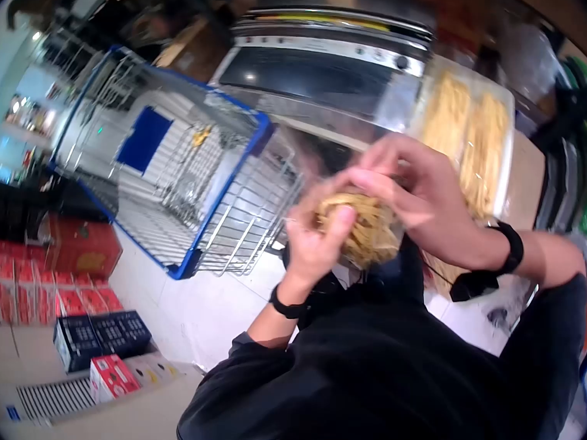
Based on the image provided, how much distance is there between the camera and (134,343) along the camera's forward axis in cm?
123.2

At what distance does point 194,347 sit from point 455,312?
161.8 cm

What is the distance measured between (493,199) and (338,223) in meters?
0.373

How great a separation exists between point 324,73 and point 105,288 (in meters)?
2.286

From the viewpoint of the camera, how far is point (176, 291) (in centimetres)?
142.8

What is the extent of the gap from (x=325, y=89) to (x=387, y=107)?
0.407 ft

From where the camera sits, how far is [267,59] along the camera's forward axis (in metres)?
0.467

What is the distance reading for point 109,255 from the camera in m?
1.526

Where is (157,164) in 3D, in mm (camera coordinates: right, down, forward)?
(-595, -243, 897)

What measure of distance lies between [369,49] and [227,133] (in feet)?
2.295

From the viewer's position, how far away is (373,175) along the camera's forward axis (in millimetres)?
198

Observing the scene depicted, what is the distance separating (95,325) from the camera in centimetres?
103.3

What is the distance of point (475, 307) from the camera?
93.6 centimetres

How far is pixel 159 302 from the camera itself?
4.804 ft

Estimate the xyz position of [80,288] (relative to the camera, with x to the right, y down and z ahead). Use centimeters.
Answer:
(-171.2, 55.2, 127.2)

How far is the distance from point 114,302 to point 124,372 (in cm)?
85.4

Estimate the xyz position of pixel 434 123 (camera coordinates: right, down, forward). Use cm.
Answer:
(28.3, -19.4, 38.7)

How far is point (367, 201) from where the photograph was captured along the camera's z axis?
9.49 inches
